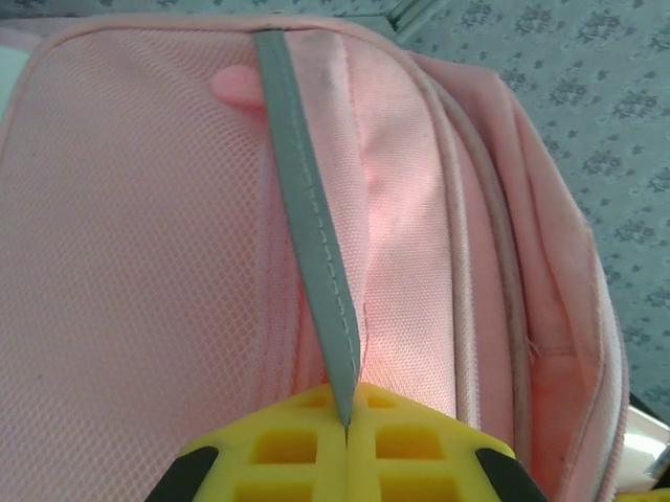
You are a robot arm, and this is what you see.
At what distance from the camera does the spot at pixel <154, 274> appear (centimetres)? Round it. ~9 centimetres
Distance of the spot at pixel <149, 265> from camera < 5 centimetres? nope
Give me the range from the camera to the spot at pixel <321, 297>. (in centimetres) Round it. ~7 centimetres
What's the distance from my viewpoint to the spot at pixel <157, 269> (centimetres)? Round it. ~9 centimetres
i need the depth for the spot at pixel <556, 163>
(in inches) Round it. ~25 inches
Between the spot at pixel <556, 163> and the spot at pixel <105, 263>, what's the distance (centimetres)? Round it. ~69 centimetres
